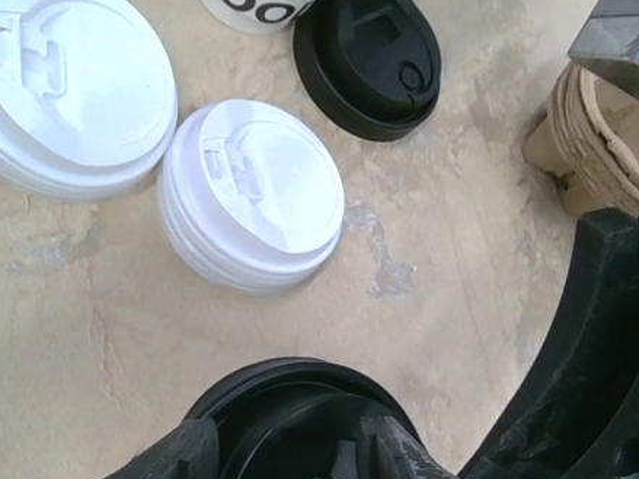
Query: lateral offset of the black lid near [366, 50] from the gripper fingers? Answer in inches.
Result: 1.2 in right
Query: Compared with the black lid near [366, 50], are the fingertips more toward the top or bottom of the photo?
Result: bottom
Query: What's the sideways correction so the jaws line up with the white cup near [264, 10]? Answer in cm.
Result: 2.0 cm left
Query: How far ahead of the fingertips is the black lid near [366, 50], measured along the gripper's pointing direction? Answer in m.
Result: 0.244 m
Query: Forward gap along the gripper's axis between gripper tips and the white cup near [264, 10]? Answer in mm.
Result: 233 mm
